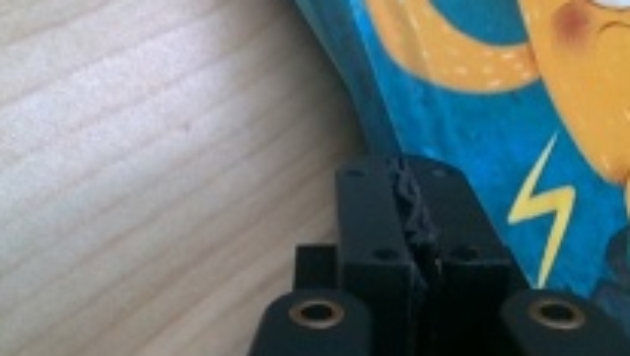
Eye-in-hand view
### Distance of the point at (80,92) relative to the point at (625,7) (centimeters)?
Best guess: 10.8 centimetres.

### What distance separates the point at (579,199) from the camera (centimeters)?
11.6 centimetres from the camera.

### What's the z-distance of the point at (80,92) from the camera (centimeters)?
Somewhere near 11.7 centimetres.

### Estimate depth: the point at (165,281). [centimeters]
It's about 11.4 centimetres away.

### Work out how far the point at (165,281) is from the point at (579,199). [centimeters]
It's about 7.4 centimetres.

### Tell me the distance between the camera and the point at (162,44). [centimeters]
The depth is 12.6 centimetres.

